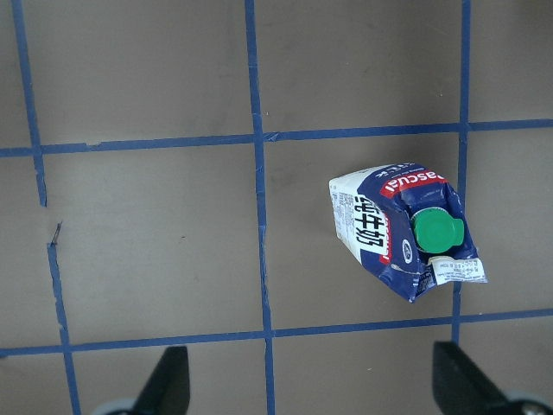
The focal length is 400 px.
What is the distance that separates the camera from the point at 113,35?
0.422m

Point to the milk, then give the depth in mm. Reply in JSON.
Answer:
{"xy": [401, 230], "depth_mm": 298}

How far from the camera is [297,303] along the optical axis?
48.8cm

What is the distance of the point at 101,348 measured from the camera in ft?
1.590

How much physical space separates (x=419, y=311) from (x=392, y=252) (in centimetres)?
21.7

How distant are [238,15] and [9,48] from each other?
0.800ft

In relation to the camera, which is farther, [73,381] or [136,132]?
[73,381]

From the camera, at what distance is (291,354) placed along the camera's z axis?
0.500m

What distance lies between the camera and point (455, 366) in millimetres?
127

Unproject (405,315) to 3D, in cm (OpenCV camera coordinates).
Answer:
(15.5, 13.8, 49.9)

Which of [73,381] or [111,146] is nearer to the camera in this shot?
[111,146]

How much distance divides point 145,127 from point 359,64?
0.247 metres

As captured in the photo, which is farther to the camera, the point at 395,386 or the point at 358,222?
the point at 395,386

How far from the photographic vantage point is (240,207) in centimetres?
46.3

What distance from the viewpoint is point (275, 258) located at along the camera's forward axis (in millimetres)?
476

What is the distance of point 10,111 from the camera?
42.9 cm

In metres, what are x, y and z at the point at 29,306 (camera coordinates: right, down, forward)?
(-0.297, 0.120, 0.469)

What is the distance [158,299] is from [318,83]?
0.313 m
